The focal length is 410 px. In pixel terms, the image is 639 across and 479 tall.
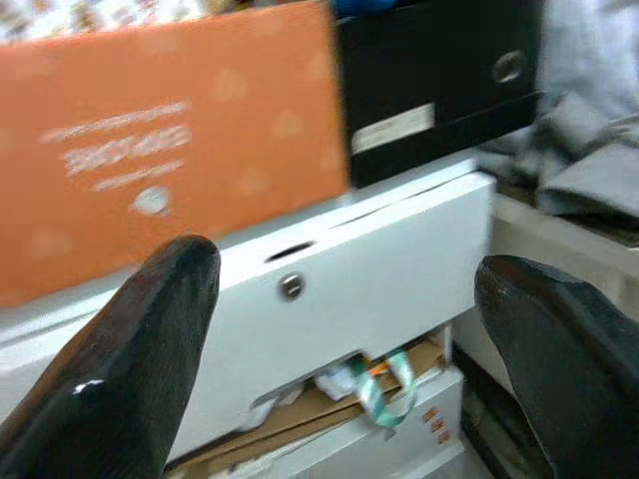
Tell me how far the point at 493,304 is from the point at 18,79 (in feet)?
0.82

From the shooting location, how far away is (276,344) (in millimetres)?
346

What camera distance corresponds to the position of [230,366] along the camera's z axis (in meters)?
0.34

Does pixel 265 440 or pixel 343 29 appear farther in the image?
pixel 265 440

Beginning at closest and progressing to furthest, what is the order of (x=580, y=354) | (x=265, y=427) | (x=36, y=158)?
1. (x=580, y=354)
2. (x=36, y=158)
3. (x=265, y=427)

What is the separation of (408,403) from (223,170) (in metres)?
0.33

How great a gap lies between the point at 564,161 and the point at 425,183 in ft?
0.40

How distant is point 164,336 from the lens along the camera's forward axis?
0.219 ft

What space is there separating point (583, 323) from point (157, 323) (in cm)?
6.8

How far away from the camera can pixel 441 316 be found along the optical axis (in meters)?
0.43

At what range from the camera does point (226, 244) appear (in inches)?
12.18

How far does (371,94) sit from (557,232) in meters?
0.19

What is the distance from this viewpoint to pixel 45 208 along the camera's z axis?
239 millimetres

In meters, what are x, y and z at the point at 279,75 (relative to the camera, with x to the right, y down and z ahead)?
(-0.029, -0.107, 0.262)

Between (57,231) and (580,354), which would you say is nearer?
(580,354)

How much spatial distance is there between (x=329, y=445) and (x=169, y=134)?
0.38m

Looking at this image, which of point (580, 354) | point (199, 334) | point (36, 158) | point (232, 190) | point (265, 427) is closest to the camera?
point (580, 354)

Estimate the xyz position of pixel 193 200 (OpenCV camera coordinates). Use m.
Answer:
(-0.089, -0.027, 0.276)

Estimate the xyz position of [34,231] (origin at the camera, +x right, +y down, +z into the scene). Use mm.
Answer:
(-174, -6, 242)

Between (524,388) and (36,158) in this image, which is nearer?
(524,388)

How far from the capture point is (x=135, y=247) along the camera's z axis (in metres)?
0.27

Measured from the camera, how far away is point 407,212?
348 mm

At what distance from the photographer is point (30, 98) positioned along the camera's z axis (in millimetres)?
214
